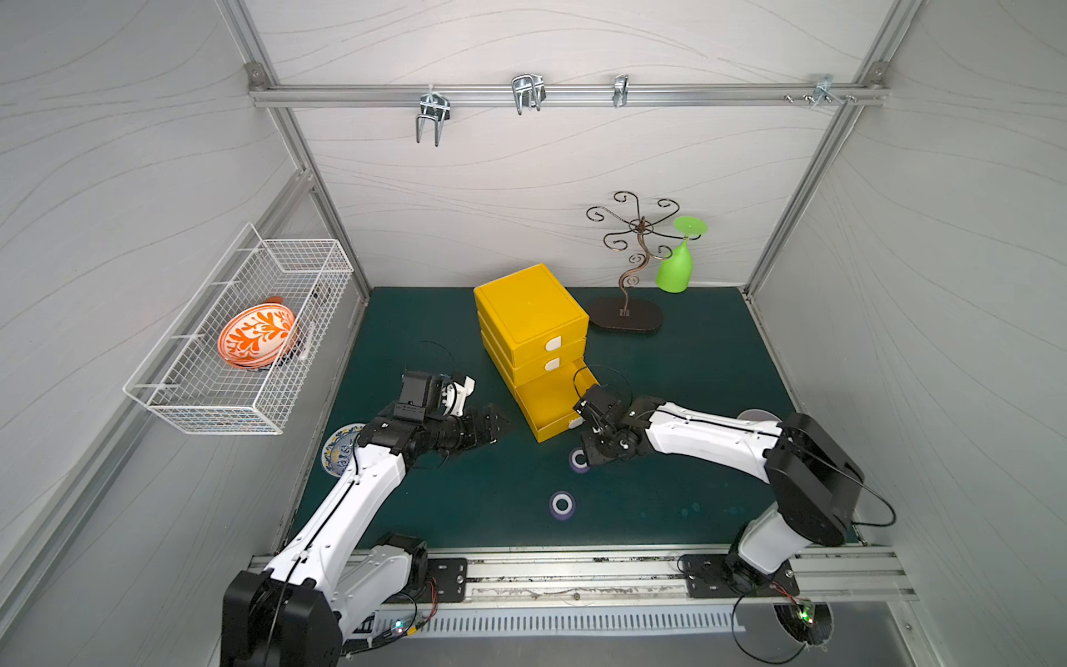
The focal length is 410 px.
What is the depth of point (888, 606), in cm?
72.9
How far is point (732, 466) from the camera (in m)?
0.530
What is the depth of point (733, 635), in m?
0.637
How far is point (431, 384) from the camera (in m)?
0.655
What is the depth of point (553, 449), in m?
0.923
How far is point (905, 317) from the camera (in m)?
0.753
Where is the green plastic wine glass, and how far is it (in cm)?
(673, 269), 96.2 cm
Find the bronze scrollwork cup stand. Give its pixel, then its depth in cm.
(624, 313), 116.1 cm
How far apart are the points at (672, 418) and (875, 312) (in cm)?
55.3
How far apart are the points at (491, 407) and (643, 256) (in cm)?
53.4
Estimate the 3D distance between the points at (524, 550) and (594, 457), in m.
0.234
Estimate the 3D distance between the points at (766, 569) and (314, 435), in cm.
98.3
